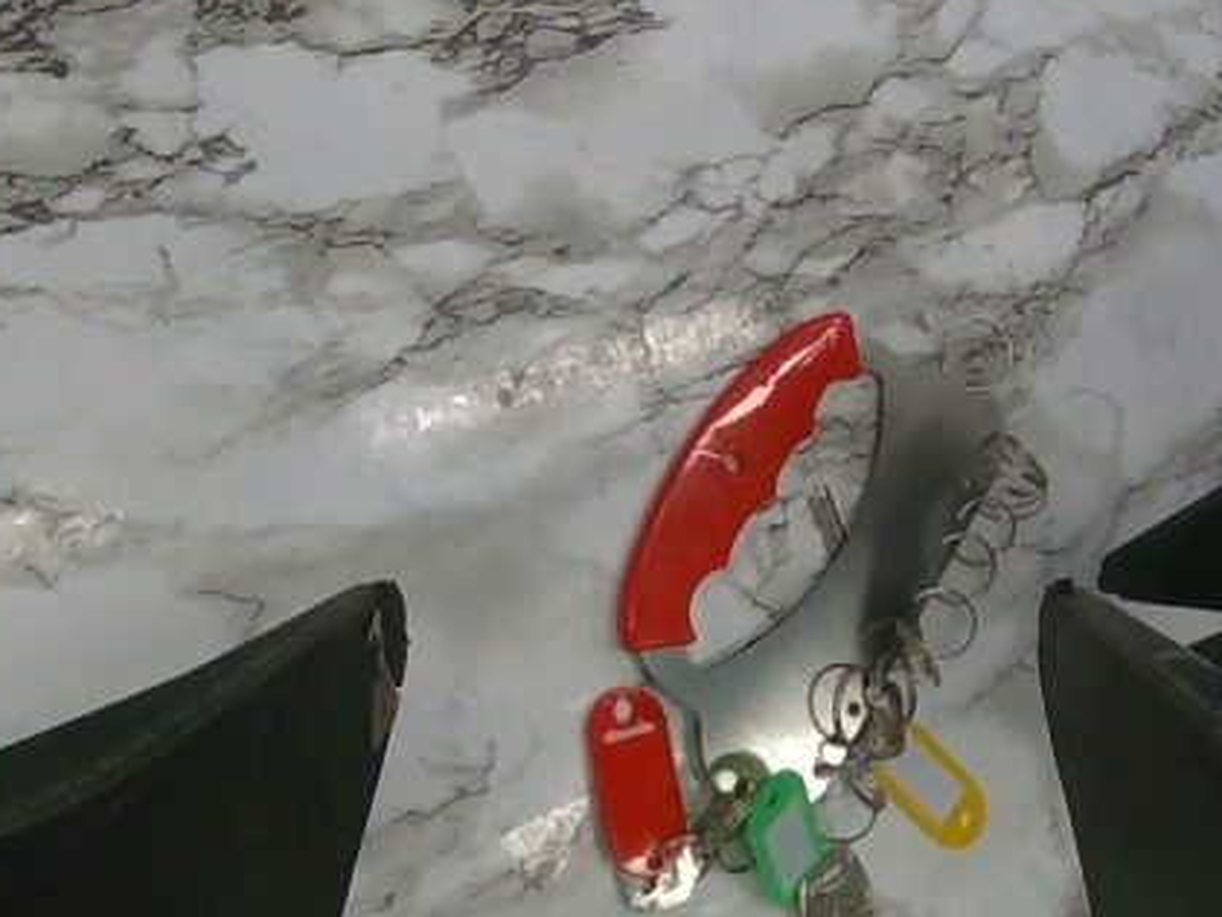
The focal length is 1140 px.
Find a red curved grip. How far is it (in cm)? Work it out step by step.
Pixel: (728, 470)
Endpoints: (685, 449), (766, 500)
Apparent span = √((766 − 685)² + (500 − 449)²) = 96 px
Real span ≈ 2.8 cm
Distance from the camera = focal length × real span / apparent span = 1140 × 2.8 / 96 = 33.2 cm
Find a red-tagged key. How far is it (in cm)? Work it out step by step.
Pixel: (629, 737)
Endpoints: (621, 688), (652, 874)
Apparent span = √((652 − 621)² + (874 − 688)²) = 189 px
Real span ≈ 4.9 cm
Distance from the camera = focal length × real span / apparent span = 1140 × 4.9 / 189 = 29.6 cm
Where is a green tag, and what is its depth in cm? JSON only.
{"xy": [787, 831], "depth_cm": 31.0}
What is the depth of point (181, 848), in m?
0.09
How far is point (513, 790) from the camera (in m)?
0.28
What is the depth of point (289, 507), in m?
0.27
